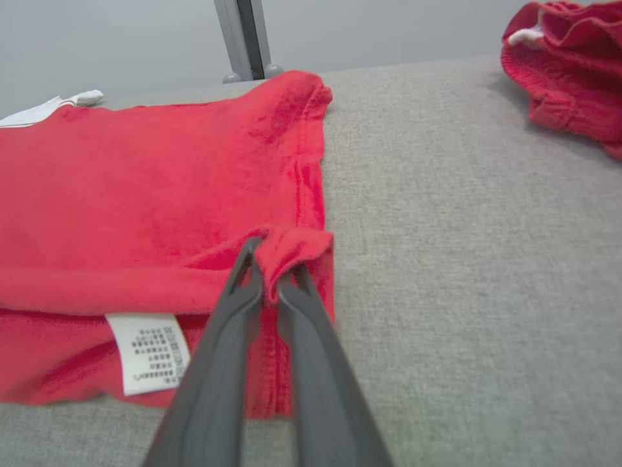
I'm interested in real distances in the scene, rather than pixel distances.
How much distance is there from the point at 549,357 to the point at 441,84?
222 mm

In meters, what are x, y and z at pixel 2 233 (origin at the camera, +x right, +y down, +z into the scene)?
(-0.187, -0.001, 0.168)

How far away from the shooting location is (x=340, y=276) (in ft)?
0.47

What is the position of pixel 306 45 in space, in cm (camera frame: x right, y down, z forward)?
(-1.1, -35.3, 61.6)

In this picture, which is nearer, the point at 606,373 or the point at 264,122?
the point at 606,373

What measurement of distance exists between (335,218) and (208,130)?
0.13 m

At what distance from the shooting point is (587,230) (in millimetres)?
153

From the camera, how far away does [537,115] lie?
199 mm

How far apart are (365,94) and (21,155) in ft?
0.92

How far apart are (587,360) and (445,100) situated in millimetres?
193

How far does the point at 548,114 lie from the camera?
19.5 centimetres

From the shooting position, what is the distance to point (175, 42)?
23.25 inches

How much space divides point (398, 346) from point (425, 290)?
0.091 feet

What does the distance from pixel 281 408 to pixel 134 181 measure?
0.17 m

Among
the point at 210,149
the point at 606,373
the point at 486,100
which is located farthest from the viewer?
the point at 486,100

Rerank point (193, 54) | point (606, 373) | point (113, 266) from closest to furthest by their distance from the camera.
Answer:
point (606, 373)
point (113, 266)
point (193, 54)

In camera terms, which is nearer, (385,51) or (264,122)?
(264,122)

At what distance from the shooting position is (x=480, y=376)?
0.370 ft

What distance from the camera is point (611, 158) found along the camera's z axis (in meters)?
0.18

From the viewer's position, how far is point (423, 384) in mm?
112

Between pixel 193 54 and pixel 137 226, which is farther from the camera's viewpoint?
pixel 193 54

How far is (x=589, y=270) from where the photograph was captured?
13.9 centimetres

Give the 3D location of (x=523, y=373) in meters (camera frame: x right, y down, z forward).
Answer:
(0.074, 0.049, 0.113)
